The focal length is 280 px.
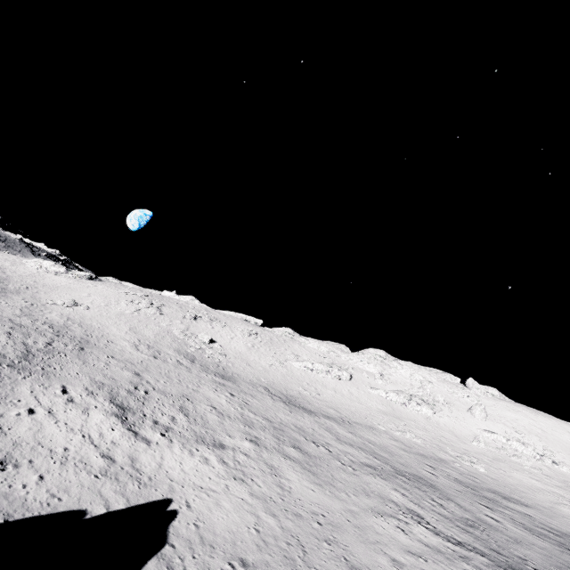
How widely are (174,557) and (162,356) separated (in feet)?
96.4

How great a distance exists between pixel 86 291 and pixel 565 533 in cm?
7103

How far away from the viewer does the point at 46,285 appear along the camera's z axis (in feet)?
163

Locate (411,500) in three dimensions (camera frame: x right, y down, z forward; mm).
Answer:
(9016, 15389, 20391)

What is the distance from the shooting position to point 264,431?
25219mm

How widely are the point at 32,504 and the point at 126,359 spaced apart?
69.0 ft

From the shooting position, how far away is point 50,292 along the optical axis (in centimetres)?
4691

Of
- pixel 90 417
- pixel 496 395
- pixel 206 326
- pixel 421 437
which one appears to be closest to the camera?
pixel 90 417

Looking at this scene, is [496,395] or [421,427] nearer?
[421,427]

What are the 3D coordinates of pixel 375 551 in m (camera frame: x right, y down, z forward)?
(4.39, 12.94, 13.83)

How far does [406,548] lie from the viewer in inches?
577

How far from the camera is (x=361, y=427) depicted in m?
39.1

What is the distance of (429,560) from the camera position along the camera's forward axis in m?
14.0

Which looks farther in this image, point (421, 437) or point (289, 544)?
point (421, 437)

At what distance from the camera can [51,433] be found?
15773 mm

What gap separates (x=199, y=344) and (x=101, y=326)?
14.6 meters

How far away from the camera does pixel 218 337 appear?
55.3 m

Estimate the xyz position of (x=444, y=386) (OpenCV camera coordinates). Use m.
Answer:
(35.65, 22.54, 63.56)

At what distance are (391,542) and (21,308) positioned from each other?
45.1 meters

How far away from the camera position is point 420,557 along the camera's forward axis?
46.2 feet

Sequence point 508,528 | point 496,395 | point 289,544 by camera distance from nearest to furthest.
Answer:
point 289,544 → point 508,528 → point 496,395

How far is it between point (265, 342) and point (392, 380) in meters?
29.0
